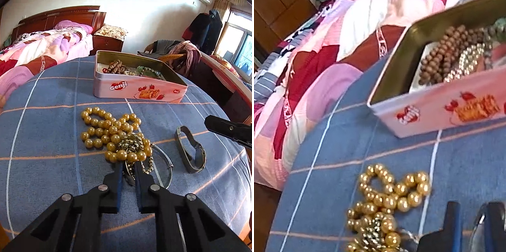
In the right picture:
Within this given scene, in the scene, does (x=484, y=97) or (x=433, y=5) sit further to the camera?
(x=433, y=5)

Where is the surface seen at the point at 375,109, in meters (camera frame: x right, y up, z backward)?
(-0.004, 0.015, -0.268)

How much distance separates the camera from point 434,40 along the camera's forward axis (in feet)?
1.176

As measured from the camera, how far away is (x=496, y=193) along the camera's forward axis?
175 mm

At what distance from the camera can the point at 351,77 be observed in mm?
682

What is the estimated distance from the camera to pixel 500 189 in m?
0.175

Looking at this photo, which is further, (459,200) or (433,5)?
(433,5)

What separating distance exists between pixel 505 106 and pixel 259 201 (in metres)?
2.179

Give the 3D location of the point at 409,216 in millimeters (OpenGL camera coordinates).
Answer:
(21, -70, -215)

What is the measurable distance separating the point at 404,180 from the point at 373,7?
811 millimetres

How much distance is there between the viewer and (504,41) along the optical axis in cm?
24.9

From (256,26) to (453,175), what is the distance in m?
3.387

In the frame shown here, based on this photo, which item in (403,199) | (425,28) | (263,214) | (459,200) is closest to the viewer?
(459,200)

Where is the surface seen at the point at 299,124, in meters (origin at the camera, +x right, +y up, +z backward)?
(-0.219, 0.006, -0.754)

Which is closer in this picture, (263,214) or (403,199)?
(403,199)

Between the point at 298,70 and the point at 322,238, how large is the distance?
0.803m

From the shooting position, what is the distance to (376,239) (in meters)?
0.201

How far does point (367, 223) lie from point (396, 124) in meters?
0.098

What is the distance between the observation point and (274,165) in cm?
94.8

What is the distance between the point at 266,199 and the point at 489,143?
2.038 meters

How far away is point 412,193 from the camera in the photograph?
0.217 metres

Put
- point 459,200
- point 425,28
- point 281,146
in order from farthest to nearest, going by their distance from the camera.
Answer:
point 281,146 > point 425,28 > point 459,200

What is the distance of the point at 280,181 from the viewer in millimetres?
947
